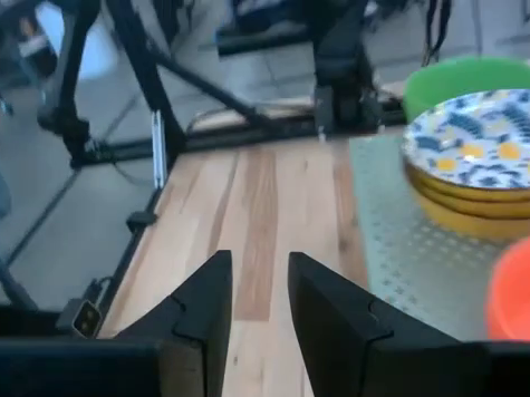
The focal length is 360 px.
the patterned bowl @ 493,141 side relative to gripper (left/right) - Right
